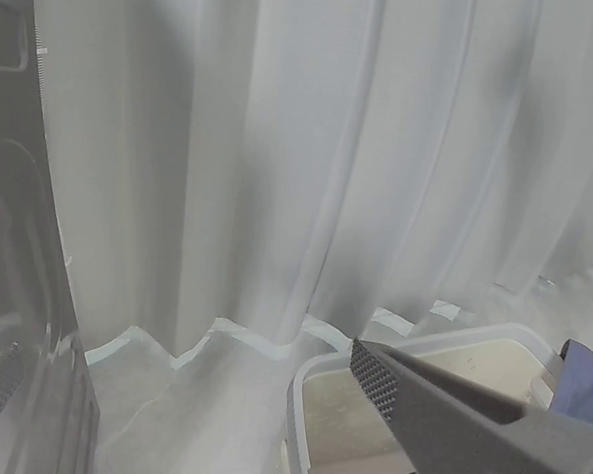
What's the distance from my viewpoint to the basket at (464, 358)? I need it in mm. Approx. 489 mm.
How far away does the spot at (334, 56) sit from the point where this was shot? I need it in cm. Approx. 47.0 cm.
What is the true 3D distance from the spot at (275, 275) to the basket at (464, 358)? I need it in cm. Approx. 36.4 cm.
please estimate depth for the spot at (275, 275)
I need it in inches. Approx. 27.7 in.
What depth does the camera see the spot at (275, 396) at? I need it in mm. Approx. 713 mm.
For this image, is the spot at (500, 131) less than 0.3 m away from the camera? No.
